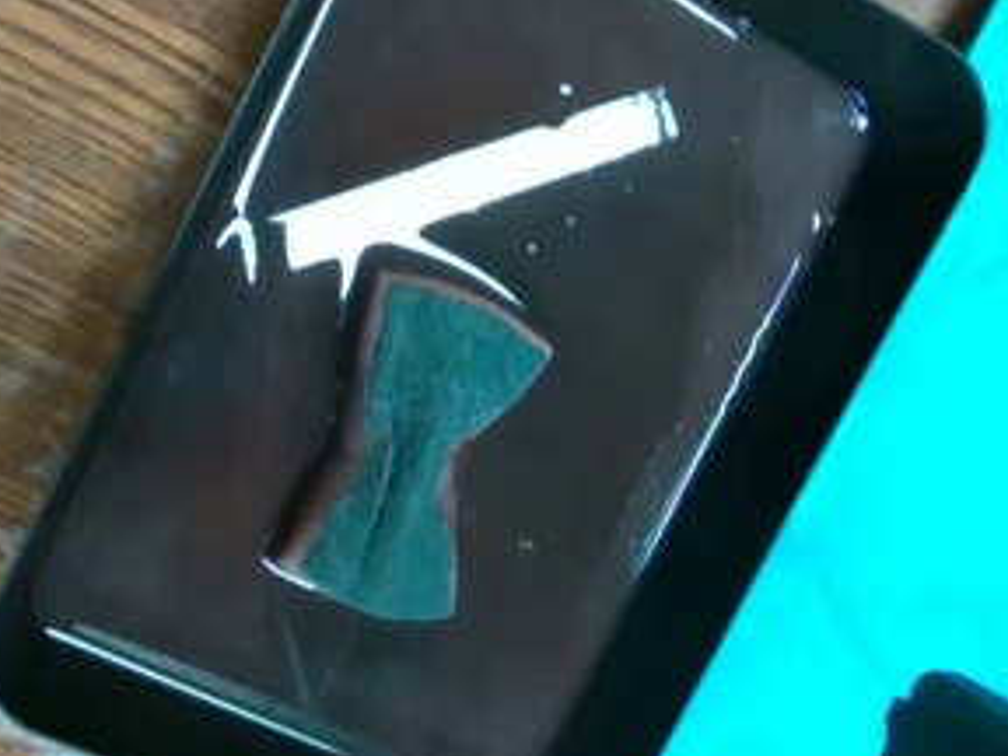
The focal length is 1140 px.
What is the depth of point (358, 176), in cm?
32.5
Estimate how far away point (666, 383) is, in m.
0.347
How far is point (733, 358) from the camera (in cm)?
34.9
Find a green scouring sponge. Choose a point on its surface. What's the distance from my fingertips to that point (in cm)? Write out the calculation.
Where the fingertips would meet: pixel (329, 723), depth: about 9.5 cm
Green scouring sponge: pixel (456, 355), depth: about 30.8 cm
Forward = object depth - fingertip depth = 30.8 - 9.5 = 21.3 cm
Right of the fingertips: about 3.2 cm
Down from the fingertips: about -2.5 cm
Total distance = sqrt(forward^2 + right^2 + down^2) = sqrt(21.3^2 + 3.2^2 + (-2.5)^2) = 21.7 cm
